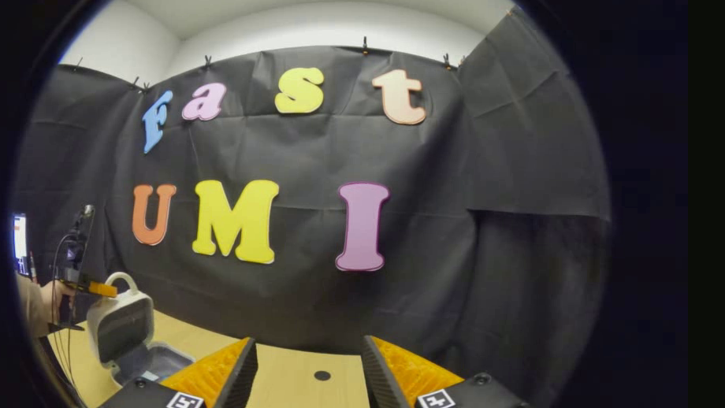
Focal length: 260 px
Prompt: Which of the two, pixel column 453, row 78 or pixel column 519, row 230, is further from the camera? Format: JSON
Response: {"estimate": "pixel column 453, row 78"}

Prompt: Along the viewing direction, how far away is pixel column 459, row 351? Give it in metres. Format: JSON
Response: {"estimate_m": 0.751}

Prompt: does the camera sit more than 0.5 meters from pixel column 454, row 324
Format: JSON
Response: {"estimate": true}

